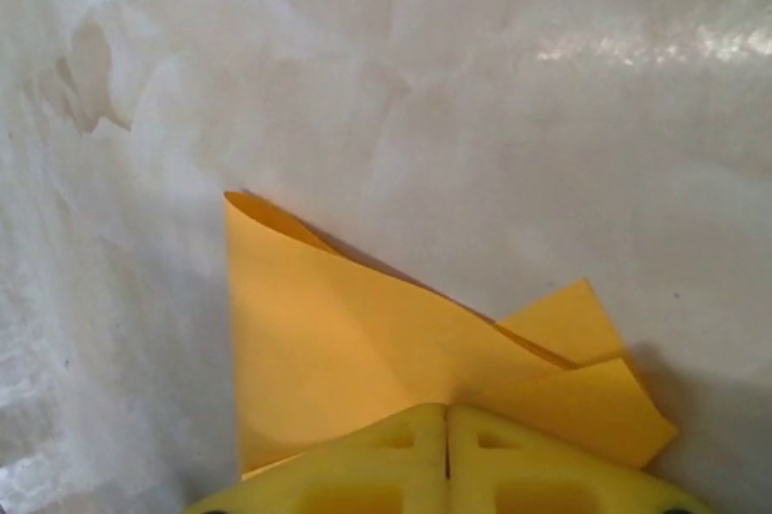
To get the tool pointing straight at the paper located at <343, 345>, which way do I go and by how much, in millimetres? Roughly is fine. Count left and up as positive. 16, 3
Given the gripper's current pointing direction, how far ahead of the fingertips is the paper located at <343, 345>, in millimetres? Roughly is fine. 16
